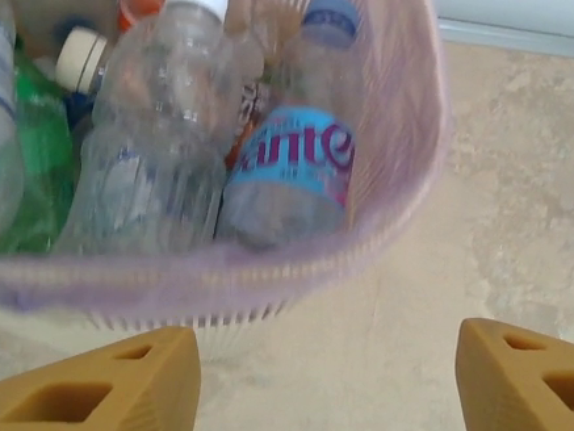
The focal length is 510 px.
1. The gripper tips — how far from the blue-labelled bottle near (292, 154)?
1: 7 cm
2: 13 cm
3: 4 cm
2
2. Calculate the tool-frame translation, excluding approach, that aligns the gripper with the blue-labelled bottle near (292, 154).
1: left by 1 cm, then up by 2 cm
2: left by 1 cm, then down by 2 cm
2
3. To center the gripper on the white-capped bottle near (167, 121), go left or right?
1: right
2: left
2
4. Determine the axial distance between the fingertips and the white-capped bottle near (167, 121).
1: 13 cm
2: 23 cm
1
